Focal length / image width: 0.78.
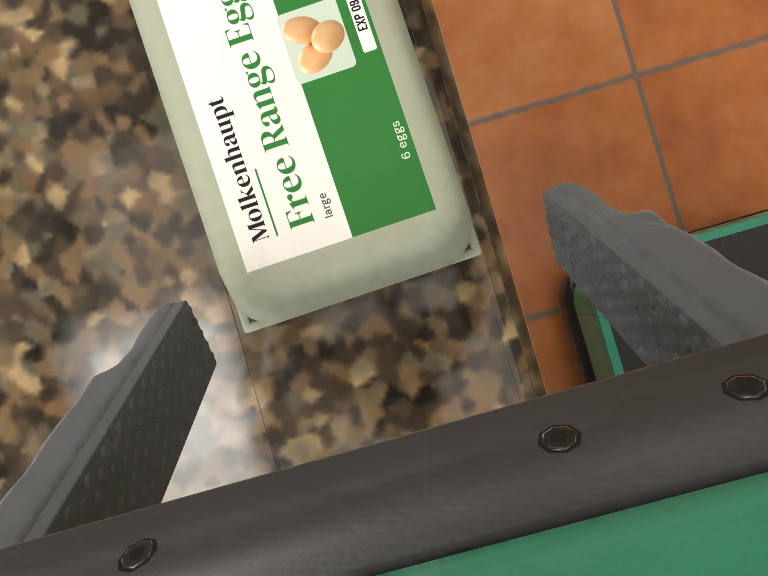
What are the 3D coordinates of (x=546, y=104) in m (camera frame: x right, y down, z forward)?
(0.323, -0.364, 1.201)

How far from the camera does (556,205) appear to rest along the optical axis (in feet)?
0.541

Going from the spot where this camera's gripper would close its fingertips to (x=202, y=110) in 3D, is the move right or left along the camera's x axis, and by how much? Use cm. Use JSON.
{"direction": "left", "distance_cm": 6.2}

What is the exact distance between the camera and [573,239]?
0.157m

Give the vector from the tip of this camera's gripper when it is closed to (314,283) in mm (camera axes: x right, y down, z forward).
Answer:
(-22, 1, 35)

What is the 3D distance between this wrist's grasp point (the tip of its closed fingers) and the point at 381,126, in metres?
0.065

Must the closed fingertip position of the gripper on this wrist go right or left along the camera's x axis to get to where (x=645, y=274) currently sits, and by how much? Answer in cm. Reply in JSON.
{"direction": "right", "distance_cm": 5.4}

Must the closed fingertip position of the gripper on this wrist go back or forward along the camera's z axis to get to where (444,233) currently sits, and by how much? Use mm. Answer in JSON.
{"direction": "forward", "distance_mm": 36}

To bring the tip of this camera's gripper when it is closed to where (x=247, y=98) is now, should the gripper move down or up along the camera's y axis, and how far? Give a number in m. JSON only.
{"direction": "up", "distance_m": 0.066}

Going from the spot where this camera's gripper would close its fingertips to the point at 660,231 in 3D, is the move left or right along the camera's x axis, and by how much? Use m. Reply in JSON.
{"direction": "right", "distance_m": 0.063}

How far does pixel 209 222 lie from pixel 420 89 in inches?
3.60

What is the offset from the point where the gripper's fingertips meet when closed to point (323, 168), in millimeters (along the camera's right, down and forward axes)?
(-18, -41, 33)

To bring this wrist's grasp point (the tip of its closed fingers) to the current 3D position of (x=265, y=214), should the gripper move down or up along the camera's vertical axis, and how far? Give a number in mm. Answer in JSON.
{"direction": "up", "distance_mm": 24}

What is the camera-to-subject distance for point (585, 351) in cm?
108.4

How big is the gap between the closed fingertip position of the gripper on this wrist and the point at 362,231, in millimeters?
38

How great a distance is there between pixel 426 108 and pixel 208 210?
0.088m

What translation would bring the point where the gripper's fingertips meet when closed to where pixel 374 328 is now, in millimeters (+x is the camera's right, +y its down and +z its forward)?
(-1, 22, 102)

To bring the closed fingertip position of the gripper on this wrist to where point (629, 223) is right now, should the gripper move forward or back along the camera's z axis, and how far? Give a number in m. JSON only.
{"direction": "back", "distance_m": 0.049}

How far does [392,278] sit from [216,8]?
0.391 feet

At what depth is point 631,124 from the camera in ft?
3.934
